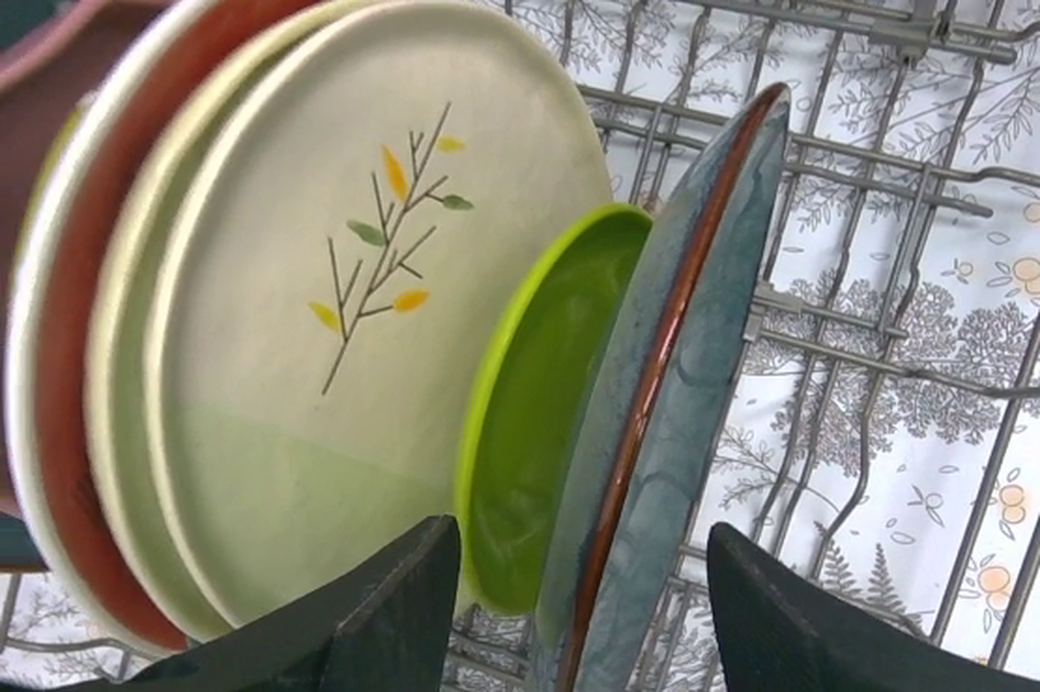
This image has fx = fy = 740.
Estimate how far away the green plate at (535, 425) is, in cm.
23.2
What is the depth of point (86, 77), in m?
0.190
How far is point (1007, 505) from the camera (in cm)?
31.1
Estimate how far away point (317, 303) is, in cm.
19.4
